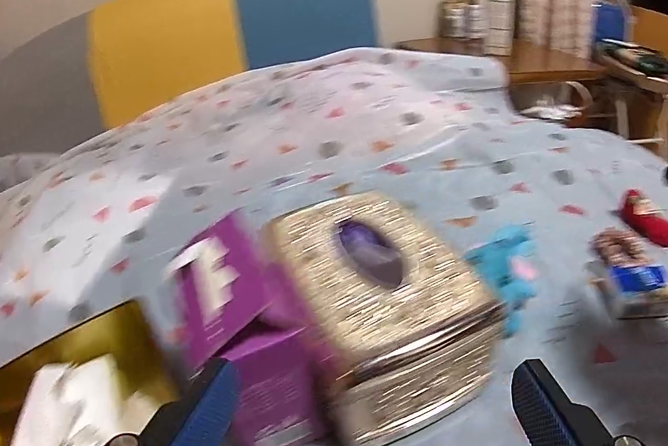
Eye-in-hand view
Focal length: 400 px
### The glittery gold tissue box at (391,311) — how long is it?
0.189 meters.

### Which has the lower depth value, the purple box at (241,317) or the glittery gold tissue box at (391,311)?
The purple box.

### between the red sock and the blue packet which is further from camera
The red sock.

